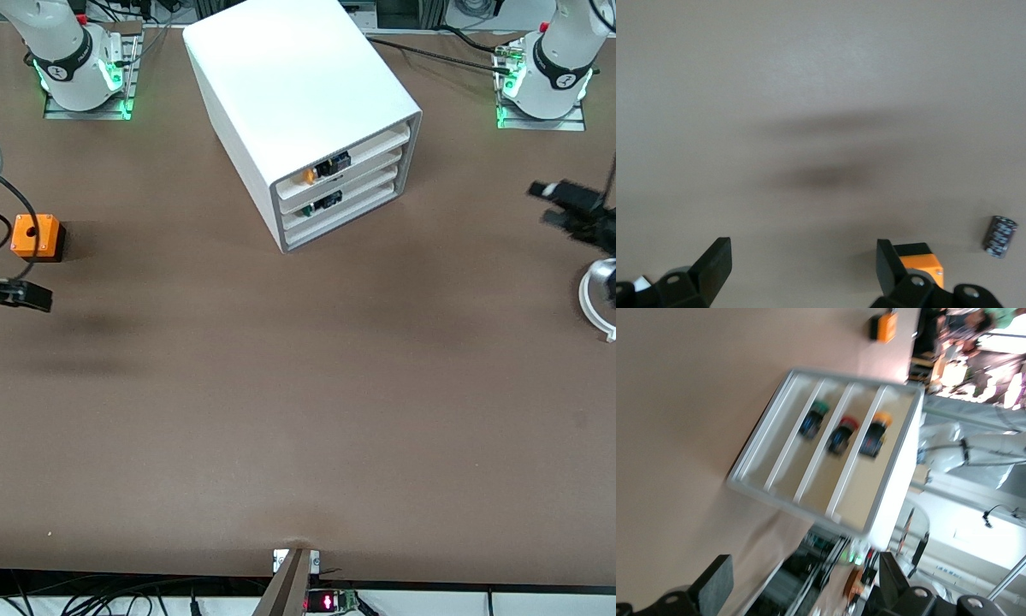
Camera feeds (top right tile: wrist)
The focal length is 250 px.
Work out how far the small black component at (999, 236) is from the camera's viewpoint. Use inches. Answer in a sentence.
The depth of the small black component at (999, 236) is 15.5 in.

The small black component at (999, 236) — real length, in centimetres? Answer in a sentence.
At full length, the small black component at (999, 236) measures close to 6.6 cm.

